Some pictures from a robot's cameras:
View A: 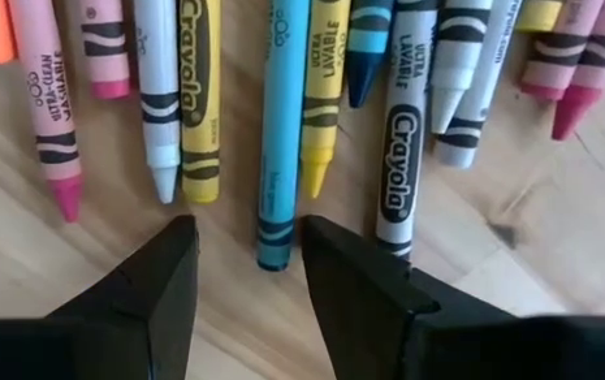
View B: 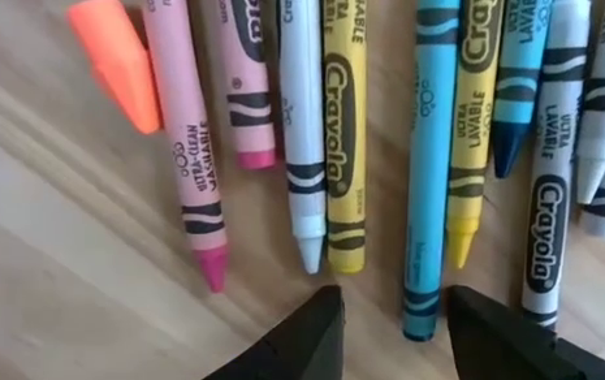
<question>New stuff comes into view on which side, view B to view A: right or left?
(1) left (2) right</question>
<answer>2</answer>
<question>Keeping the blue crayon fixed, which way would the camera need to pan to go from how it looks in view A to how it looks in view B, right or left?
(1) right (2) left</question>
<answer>2</answer>
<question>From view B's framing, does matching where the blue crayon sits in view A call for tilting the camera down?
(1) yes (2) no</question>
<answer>1</answer>
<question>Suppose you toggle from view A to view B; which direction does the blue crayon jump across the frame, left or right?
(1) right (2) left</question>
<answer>1</answer>
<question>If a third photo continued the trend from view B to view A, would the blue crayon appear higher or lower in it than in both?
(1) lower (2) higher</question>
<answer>2</answer>
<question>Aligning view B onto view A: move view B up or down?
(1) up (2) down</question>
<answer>1</answer>
